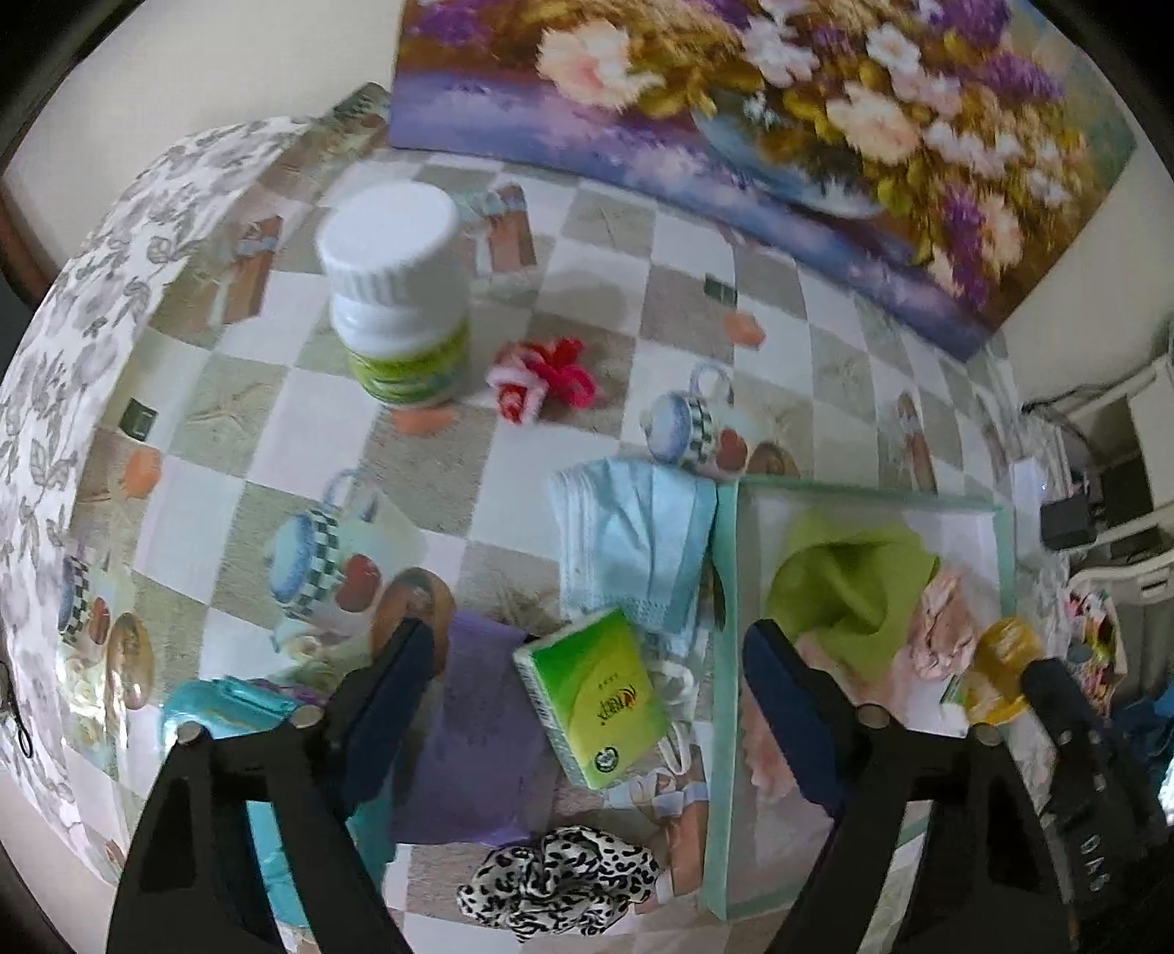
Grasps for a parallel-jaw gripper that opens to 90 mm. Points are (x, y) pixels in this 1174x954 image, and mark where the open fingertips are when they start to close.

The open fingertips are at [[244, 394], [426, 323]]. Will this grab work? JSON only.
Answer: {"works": false, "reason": "finger_hits_object"}

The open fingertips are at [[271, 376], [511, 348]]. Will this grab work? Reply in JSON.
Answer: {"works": false, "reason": "slips"}

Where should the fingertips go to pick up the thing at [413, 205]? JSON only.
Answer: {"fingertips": [[307, 311], [487, 261]]}

